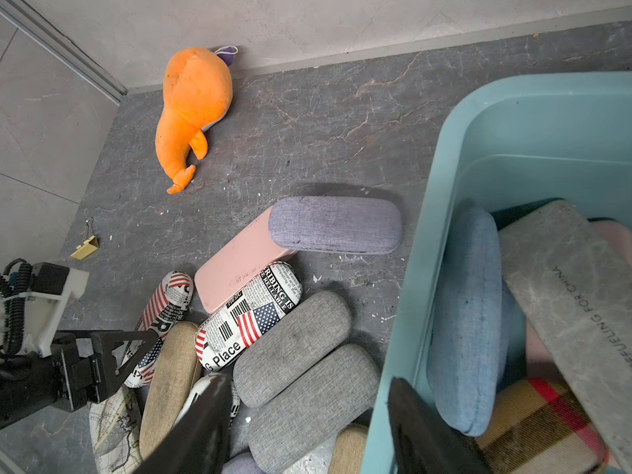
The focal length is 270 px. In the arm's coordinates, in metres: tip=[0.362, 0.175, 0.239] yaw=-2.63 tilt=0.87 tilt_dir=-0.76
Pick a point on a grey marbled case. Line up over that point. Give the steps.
Grey marbled case: at (604, 312)
Going straight down, the gripper lands at: (381, 358)
Error right in the image ≈ 0.155 m
Error up in the image ≈ 0.032 m
Image right, in the arm's axes = (cos(yaw), sin(yaw)) = (cos(-2.63), sin(-2.63)) = (-0.872, -0.490)
Image up, in the arm's axes = (-sin(yaw), cos(yaw)) = (0.490, -0.872)
Move = error right × image right + error up × image up = 0.155 × (-0.872, -0.490) + 0.032 × (0.490, -0.872) = (-0.119, -0.104) m
New position = tip + move = (0.362, 0.175) + (-0.119, -0.104) = (0.243, 0.071) m
Length of the move = √((-0.119)² + (-0.104)²) = 0.158 m
Lined up already (within 0.02 m)? 0.158 ≥ 0.02, so no
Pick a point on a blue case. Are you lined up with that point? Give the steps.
Blue case: at (469, 320)
Going straight down, the gripper lands at: (381, 358)
Error right in the image ≈ 0.073 m
Error up in the image ≈ 0.029 m
Image right, in the arm's axes = (cos(yaw), sin(yaw)) = (cos(-2.63), sin(-2.63)) = (-0.872, -0.490)
Image up, in the arm's axes = (-sin(yaw), cos(yaw)) = (0.490, -0.872)
Move = error right × image right + error up × image up = 0.073 × (-0.872, -0.490) + 0.029 × (0.490, -0.872) = (-0.049, -0.061) m
New position = tip + move = (0.362, 0.175) + (-0.049, -0.061) = (0.313, 0.114) m
Length of the move = √((-0.049)² + (-0.061)²) = 0.078 m
Lined up (within 0.02 m)? 0.078 ≥ 0.02, so no
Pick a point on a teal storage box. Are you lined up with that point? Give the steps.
Teal storage box: at (432, 230)
Going straight down, the gripper lands at: (381, 358)
Error right in the image ≈ 0.051 m
Error up in the image ≈ 0.069 m
Image right, in the arm's axes = (cos(yaw), sin(yaw)) = (cos(-2.63), sin(-2.63)) = (-0.872, -0.490)
Image up, in the arm's axes = (-sin(yaw), cos(yaw)) = (0.490, -0.872)
Move = error right × image right + error up × image up = 0.051 × (-0.872, -0.490) + 0.069 × (0.490, -0.872) = (-0.011, -0.085) m
New position = tip + move = (0.362, 0.175) + (-0.011, -0.085) = (0.351, 0.090) m
Length of the move = √((-0.011)² + (-0.085)²) = 0.086 m
Lined up (within 0.02 m)? 0.086 ≥ 0.02, so no
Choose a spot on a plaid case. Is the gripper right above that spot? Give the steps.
Plaid case: at (534, 419)
Going straight down, the gripper lands at: (381, 358)
Error right in the image ≈ 0.110 m
Error up in the image ≈ -0.032 m
Image right, in the arm's axes = (cos(yaw), sin(yaw)) = (cos(-2.63), sin(-2.63)) = (-0.872, -0.490)
Image up, in the arm's axes = (-sin(yaw), cos(yaw)) = (0.490, -0.872)
Move = error right × image right + error up × image up = 0.110 × (-0.872, -0.490) + (-0.032) × (0.490, -0.872) = (-0.112, -0.026) m
New position = tip + move = (0.362, 0.175) + (-0.112, -0.026) = (0.250, 0.149) m
Length of the move = √((-0.112)² + (-0.026)²) = 0.115 m
Lined up (within 0.02 m)? 0.115 ≥ 0.02, so no
